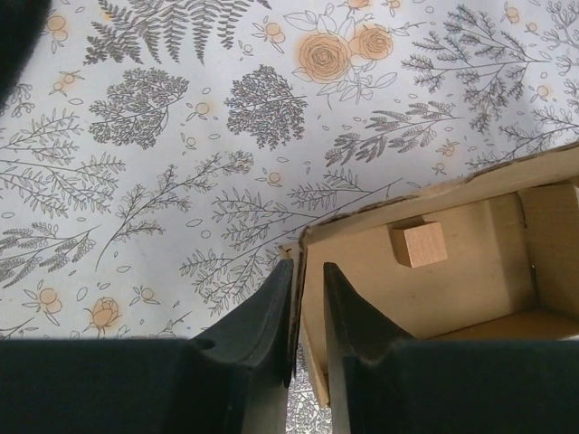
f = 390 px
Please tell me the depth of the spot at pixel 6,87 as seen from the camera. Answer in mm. Looks like 282 mm.
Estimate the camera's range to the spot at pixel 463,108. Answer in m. 0.291 m or so.
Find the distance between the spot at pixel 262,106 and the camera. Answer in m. The camera is 0.287 m from the spot at pixel 262,106.
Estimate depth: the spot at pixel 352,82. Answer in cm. That's 29.1 cm.
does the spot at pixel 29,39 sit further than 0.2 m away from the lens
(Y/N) Y.
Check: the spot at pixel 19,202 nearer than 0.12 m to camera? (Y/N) N.
